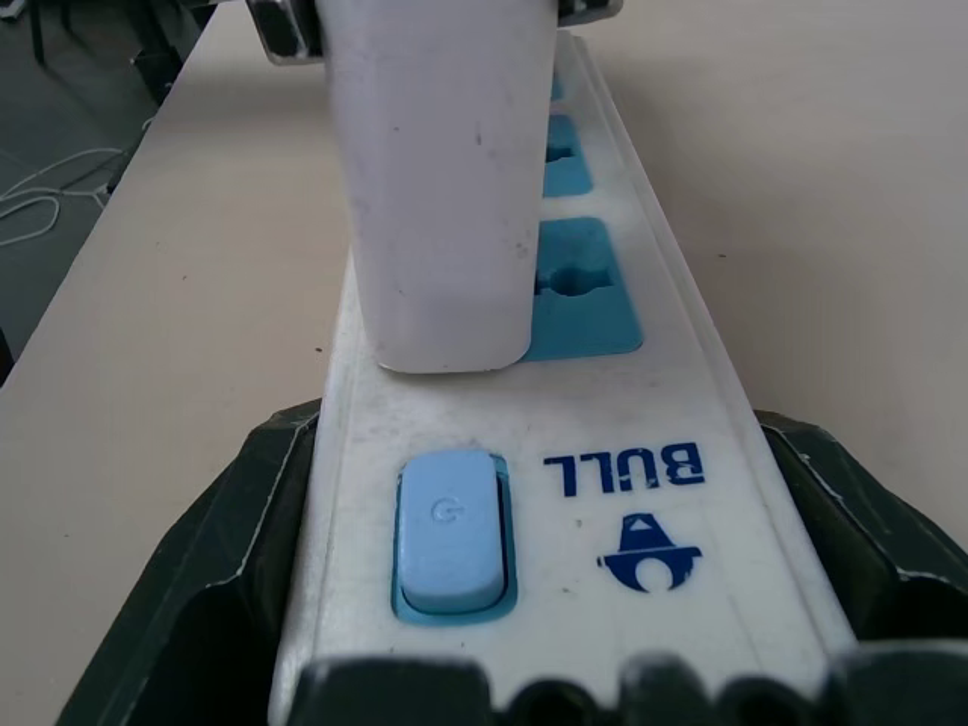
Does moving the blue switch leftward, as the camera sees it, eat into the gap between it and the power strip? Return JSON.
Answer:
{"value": "no"}
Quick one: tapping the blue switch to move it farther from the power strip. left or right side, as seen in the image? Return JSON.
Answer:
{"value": "right"}
